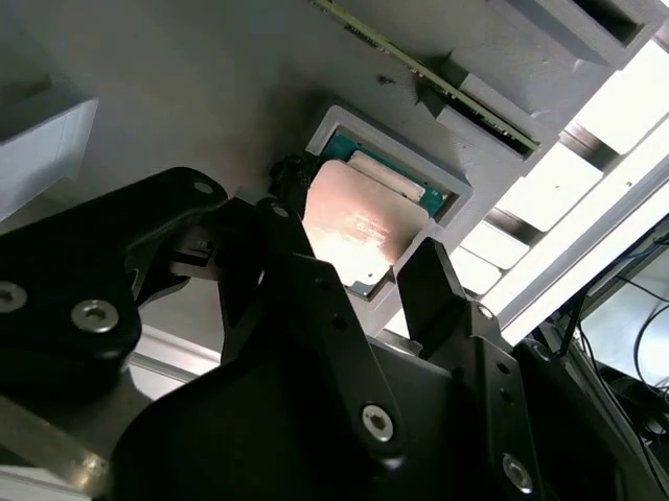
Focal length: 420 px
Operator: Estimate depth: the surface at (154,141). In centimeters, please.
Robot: approximately 14.5 centimeters
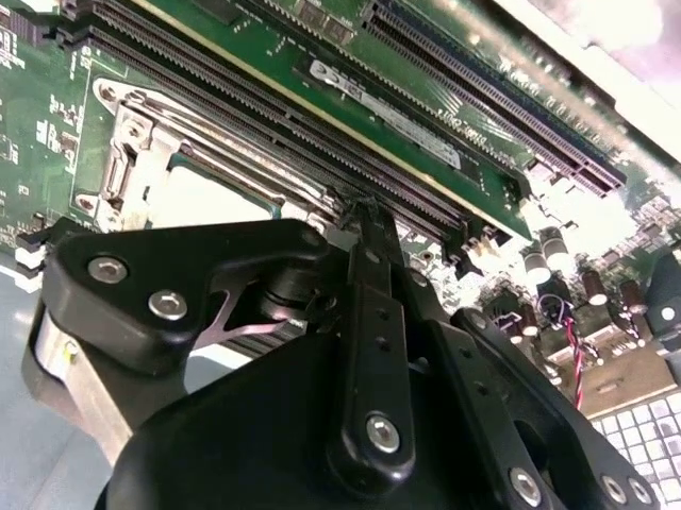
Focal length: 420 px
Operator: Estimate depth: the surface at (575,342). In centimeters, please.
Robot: approximately 15.3 centimeters
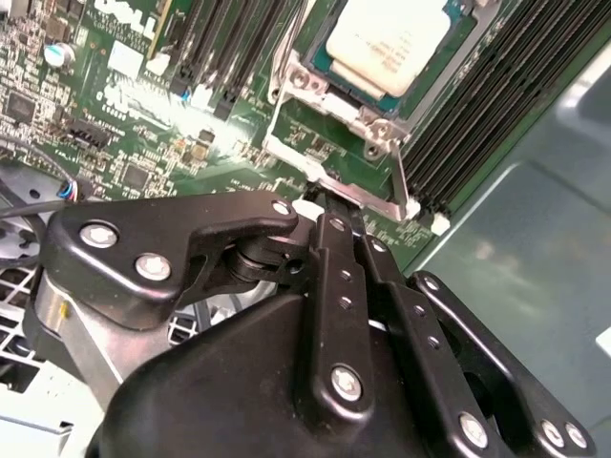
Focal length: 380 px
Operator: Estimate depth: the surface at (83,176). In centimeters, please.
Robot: approximately 19.9 centimeters
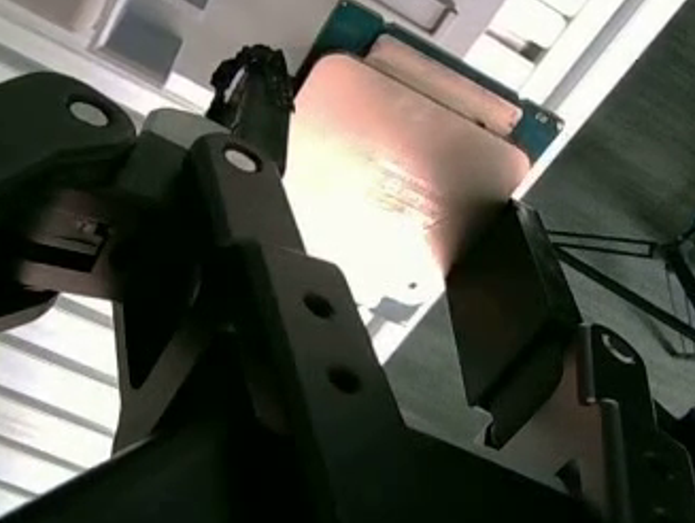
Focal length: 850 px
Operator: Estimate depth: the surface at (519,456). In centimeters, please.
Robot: approximately 11.9 centimeters
